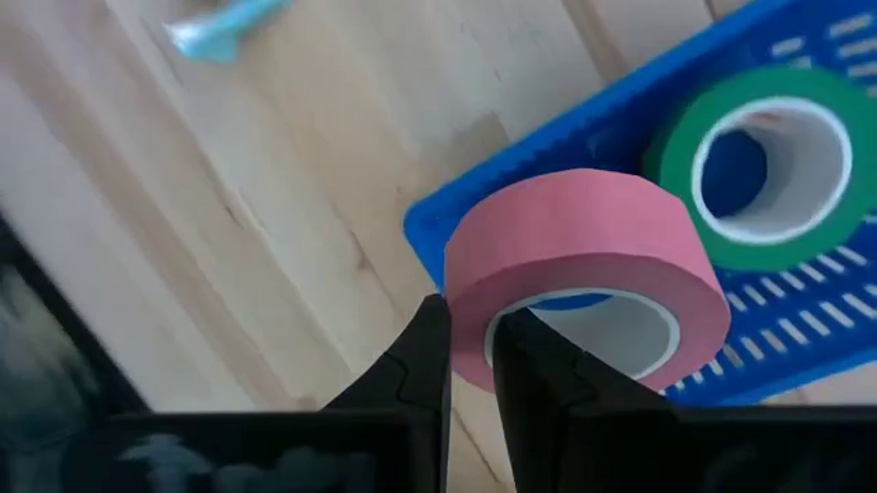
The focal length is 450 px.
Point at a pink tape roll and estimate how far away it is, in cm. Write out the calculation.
Position in the image: (583, 232)
Edges: (446, 281), (715, 279)
Span in pixels = sqrt((715 - 446)^2 + (281 - 279)^2) = 269 px
Actual span: about 5.5 cm
Distance from the camera = focal length * actual span / span in pixels = 450 * 5.5 / 269 = 9.2 cm
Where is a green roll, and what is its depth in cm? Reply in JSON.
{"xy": [809, 115], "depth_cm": 13.2}
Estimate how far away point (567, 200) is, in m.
0.091
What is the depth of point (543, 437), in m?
0.068
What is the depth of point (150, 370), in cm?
27.6
